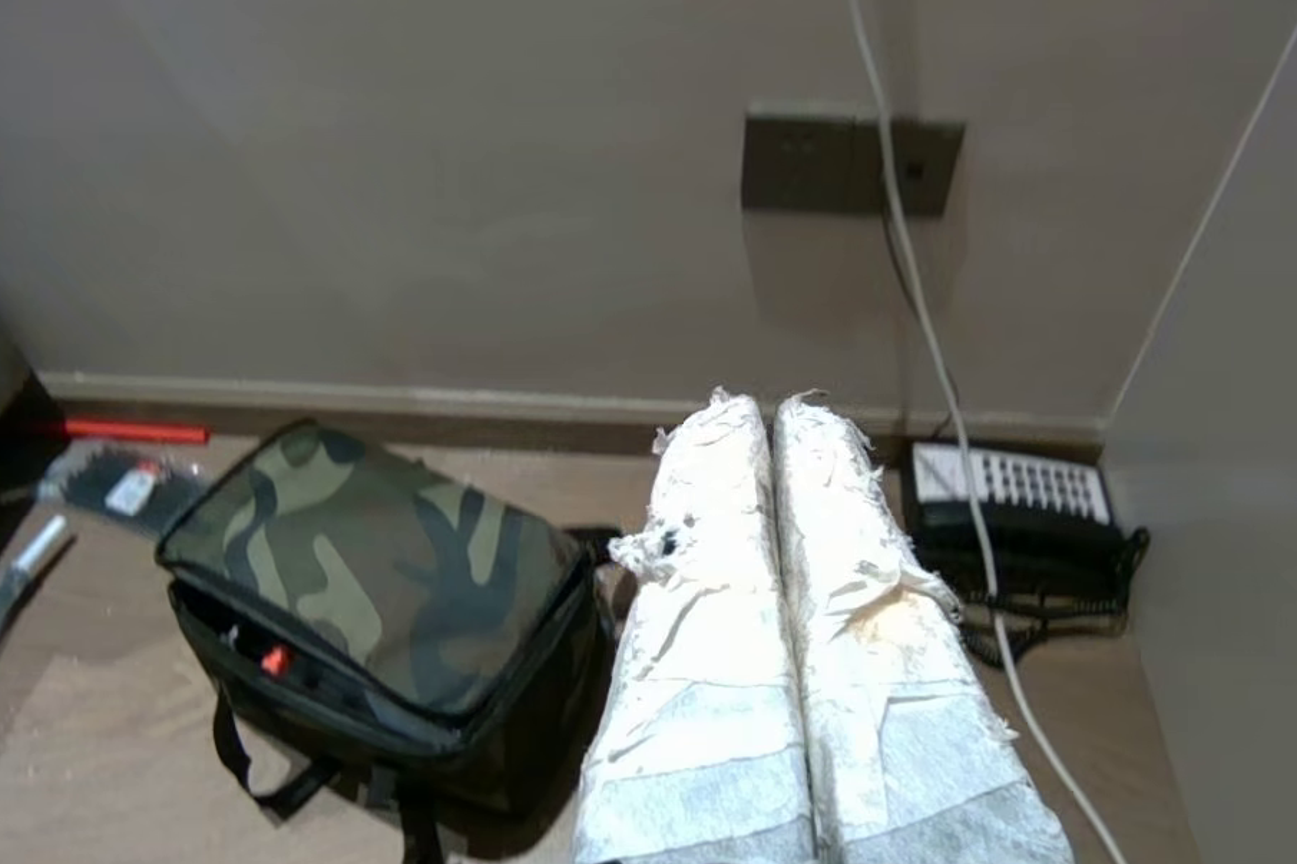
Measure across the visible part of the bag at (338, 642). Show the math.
Physical span ≈ 34.9 cm
Edge pixels: (173, 578), (576, 734)
Span in pixels = √((576 - 173)² + (734 - 578)²) = 432 px
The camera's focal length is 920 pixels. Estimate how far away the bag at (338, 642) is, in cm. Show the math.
Distance from the camera = focal length × physical span / span in pixels = 920 × 34.9 / 432 = 74.3 cm
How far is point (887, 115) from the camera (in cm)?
74.0
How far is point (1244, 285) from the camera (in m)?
0.736
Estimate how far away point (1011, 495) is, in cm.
96.2
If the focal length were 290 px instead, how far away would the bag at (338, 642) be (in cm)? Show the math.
Distance from the camera = focal length × physical span / span in pixels = 290 × 34.9 / 432 = 23.4 cm
